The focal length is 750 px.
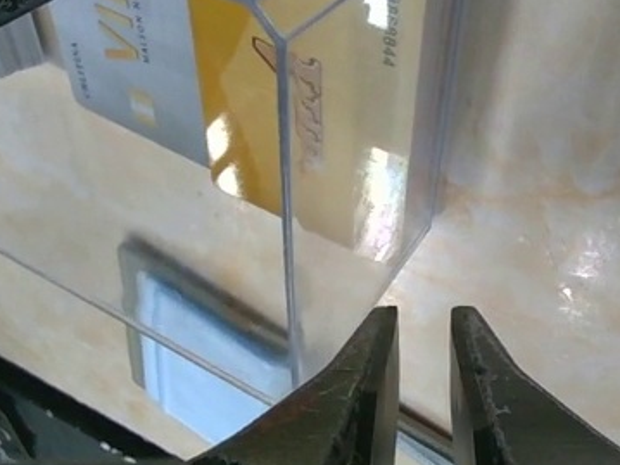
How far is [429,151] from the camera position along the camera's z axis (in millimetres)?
168

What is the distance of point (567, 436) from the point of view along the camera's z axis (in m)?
0.08

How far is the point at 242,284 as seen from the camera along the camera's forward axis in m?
0.27

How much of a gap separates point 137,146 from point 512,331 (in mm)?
131

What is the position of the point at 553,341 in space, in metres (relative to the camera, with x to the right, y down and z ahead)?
(0.065, 0.029, 0.192)

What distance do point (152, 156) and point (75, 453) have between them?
1.056ft

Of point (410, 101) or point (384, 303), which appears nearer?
point (410, 101)

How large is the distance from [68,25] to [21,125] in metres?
0.09

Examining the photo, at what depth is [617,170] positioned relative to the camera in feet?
0.48

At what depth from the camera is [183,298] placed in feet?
0.91

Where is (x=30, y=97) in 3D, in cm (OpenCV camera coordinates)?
(-9.2, -4.5, 26.8)

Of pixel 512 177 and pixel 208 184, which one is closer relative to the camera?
pixel 512 177

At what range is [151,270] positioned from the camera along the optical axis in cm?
28.6

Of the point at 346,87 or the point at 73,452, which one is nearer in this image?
the point at 346,87

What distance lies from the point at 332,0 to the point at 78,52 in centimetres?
9.6

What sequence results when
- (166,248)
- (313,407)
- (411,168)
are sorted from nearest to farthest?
(313,407) → (411,168) → (166,248)

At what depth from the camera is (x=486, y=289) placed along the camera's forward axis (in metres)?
0.20

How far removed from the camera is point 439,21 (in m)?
0.14

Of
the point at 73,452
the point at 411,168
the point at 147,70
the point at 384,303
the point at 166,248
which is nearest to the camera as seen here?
the point at 411,168

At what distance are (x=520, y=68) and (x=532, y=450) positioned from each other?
93 millimetres

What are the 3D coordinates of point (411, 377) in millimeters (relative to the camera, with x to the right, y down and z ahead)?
(33, 47, 241)

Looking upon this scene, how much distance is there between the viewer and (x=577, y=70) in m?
0.14

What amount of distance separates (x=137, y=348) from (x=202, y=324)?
0.07m
